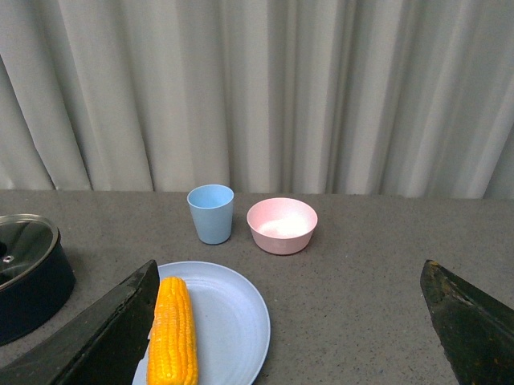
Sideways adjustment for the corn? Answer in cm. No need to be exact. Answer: left: 9
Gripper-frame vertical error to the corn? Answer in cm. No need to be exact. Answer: down: 23
